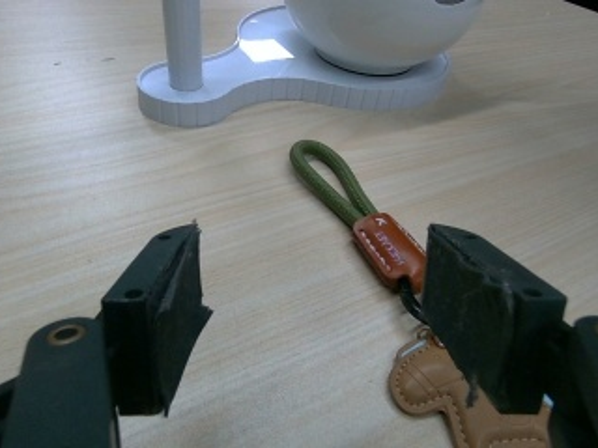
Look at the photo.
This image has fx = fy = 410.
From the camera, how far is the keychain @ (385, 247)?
17.0 cm.
